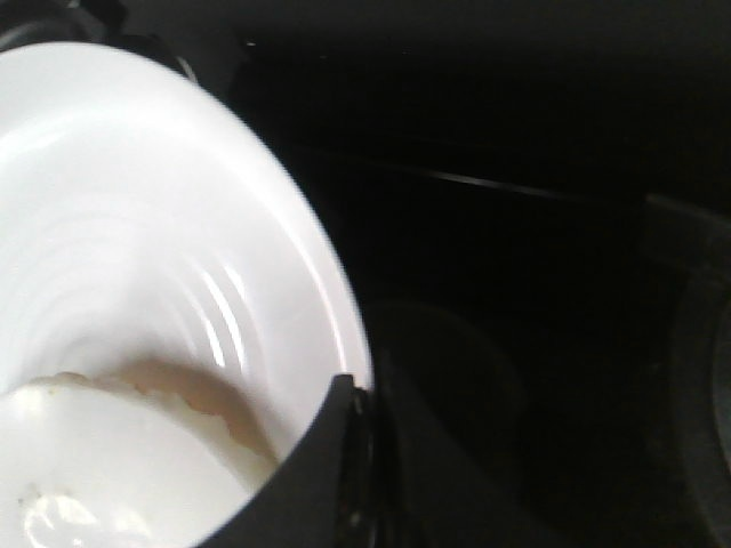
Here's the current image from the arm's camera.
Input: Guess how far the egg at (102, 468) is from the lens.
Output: ~13.3 cm
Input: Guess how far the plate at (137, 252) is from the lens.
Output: ~14.6 cm
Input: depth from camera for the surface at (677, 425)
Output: ~18.7 cm
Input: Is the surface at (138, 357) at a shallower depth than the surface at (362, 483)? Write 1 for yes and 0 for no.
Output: 0
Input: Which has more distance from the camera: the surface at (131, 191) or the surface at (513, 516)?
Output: The surface at (131, 191)
